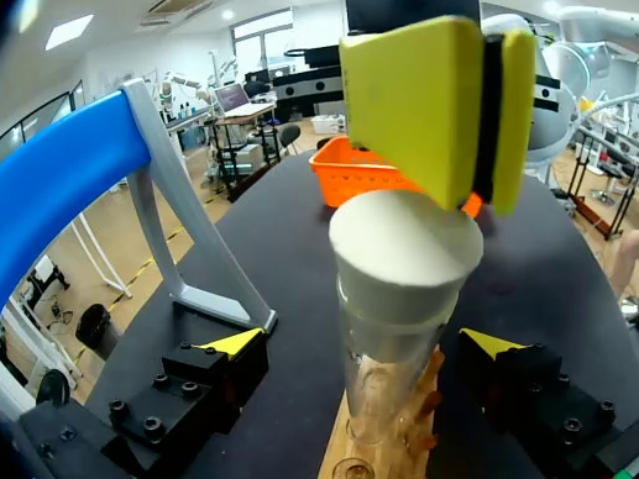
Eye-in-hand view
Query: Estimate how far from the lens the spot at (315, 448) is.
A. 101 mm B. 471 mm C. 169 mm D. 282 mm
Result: C.
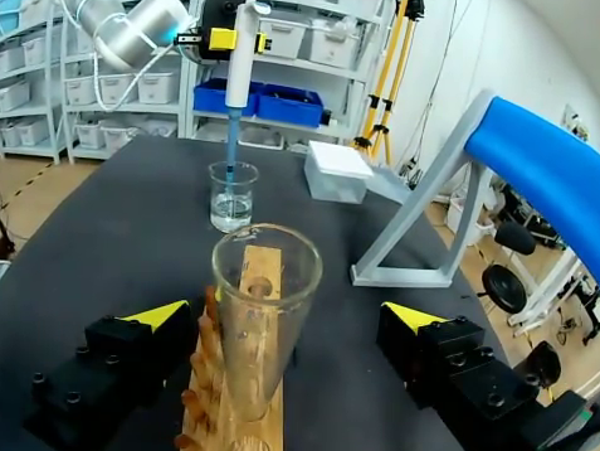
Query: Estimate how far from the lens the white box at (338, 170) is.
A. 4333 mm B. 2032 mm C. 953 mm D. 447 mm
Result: D.
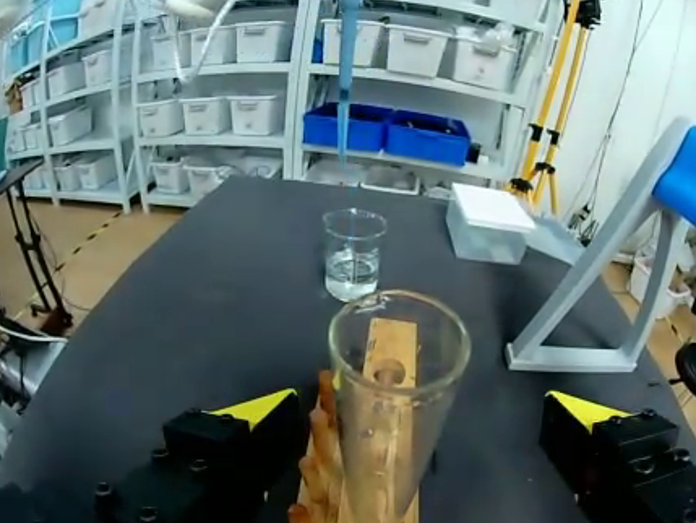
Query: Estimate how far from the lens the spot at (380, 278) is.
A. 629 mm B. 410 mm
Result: B.
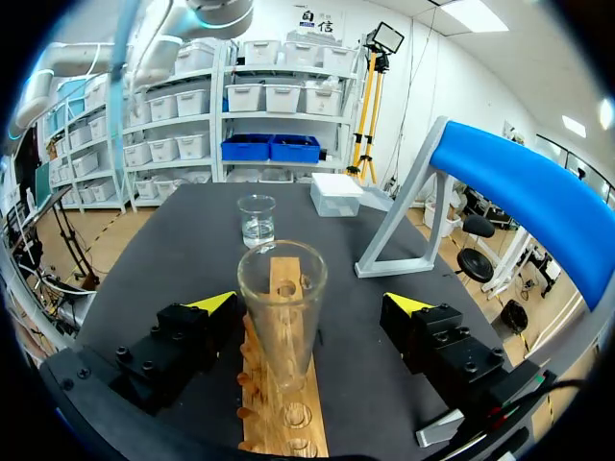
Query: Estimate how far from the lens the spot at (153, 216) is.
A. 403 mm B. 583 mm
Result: A.
